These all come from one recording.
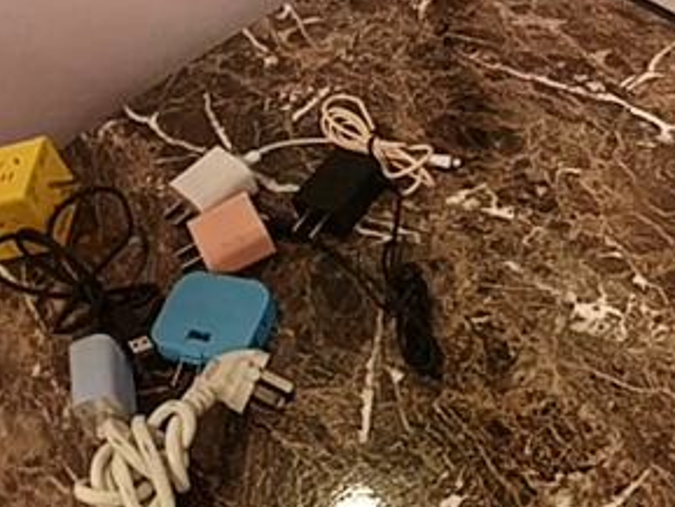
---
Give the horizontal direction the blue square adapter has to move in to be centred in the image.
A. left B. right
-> B. right
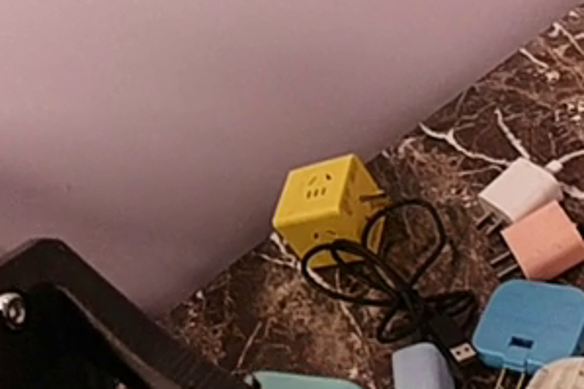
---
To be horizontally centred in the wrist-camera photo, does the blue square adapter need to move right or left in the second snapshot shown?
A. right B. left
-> B. left
